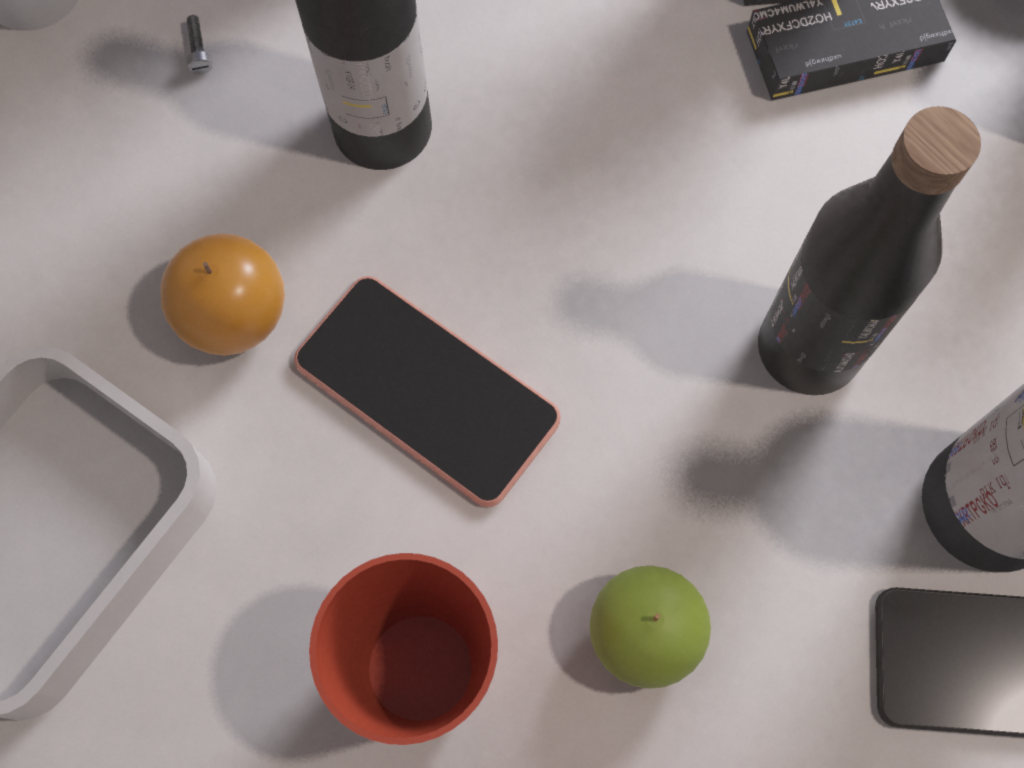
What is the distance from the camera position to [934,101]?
0.750 meters

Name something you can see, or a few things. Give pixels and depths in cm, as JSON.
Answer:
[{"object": "bottle", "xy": [867, 258], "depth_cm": 54.3}, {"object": "box", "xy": [845, 41], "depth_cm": 73.7}]

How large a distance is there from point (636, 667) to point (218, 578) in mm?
228

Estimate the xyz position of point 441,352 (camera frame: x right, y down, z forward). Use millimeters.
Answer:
(-39, -18, 692)

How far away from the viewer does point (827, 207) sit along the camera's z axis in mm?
567

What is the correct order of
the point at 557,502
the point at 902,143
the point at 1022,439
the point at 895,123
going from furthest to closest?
the point at 895,123 > the point at 557,502 > the point at 1022,439 > the point at 902,143

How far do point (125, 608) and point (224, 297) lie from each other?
0.170 m

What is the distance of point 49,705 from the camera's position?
634 mm

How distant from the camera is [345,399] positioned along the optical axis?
68.4 centimetres

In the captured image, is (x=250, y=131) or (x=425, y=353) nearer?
(x=425, y=353)

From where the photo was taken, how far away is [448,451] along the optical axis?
674 millimetres

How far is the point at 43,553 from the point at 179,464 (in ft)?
0.278

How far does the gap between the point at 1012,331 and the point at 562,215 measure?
26.5 cm

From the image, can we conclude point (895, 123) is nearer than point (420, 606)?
No

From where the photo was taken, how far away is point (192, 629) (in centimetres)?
65.3

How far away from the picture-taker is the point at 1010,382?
693 mm

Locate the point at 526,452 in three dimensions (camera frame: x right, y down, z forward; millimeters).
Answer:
(8, 37, 674)

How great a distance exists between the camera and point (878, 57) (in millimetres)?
733
